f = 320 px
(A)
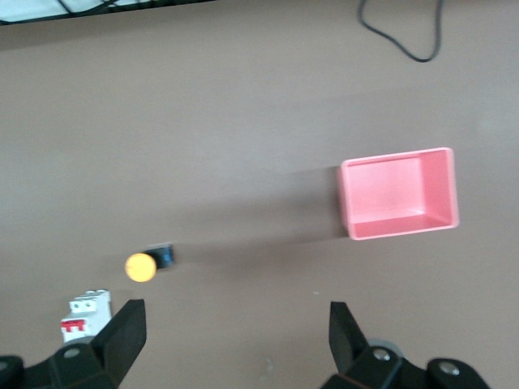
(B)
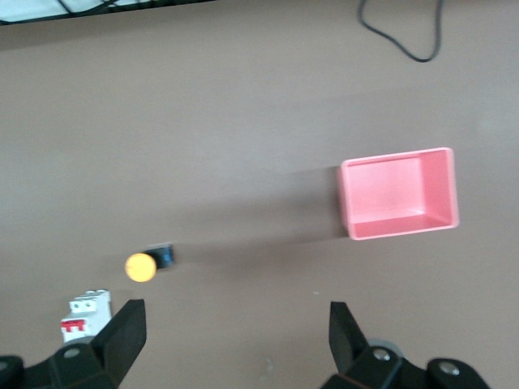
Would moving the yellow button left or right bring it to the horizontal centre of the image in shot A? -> Right
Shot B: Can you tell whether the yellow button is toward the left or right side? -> Left
